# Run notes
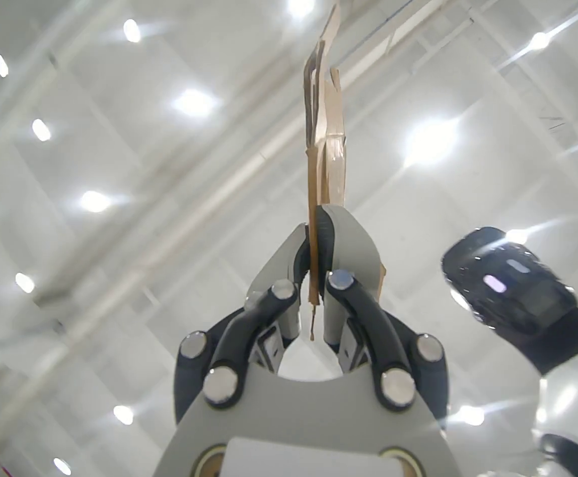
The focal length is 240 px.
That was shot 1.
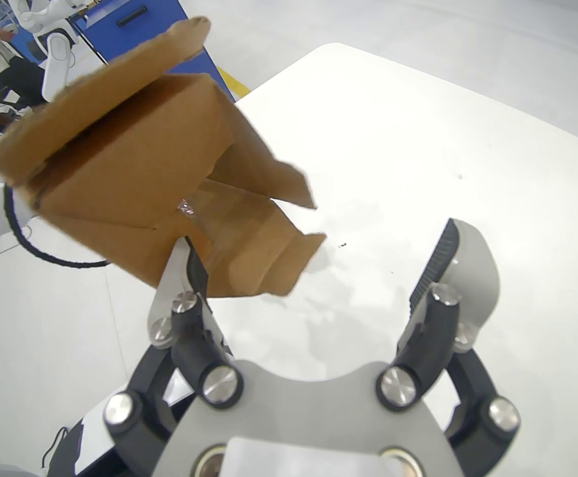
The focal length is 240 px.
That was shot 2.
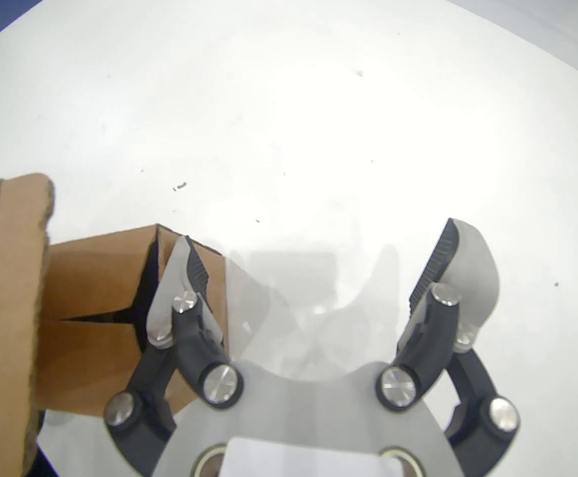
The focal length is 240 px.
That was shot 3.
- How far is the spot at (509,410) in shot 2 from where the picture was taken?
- 6 centimeters
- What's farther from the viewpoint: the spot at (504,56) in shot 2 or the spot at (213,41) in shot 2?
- the spot at (213,41) in shot 2
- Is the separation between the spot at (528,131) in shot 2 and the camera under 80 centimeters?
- yep
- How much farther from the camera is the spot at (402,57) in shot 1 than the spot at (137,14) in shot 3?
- 361 centimeters
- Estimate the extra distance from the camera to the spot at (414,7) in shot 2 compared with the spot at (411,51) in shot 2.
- 24 centimeters
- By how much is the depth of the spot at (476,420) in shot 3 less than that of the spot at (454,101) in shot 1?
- 359 centimeters
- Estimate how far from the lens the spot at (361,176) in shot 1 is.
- 416 centimeters
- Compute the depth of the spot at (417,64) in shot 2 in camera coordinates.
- 145 centimeters
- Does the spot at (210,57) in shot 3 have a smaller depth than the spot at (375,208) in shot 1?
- yep
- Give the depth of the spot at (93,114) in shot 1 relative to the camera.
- 385 centimeters
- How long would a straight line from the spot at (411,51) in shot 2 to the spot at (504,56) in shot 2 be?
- 58 centimeters
